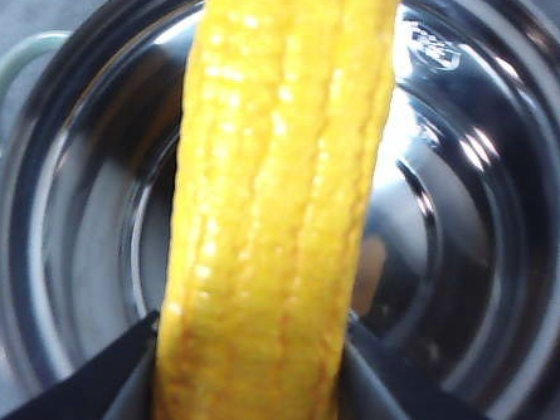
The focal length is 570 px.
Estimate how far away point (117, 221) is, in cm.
28.6
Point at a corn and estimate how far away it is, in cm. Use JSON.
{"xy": [282, 204], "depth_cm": 9.7}
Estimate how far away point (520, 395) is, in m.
0.18
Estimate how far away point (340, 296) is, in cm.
10.1
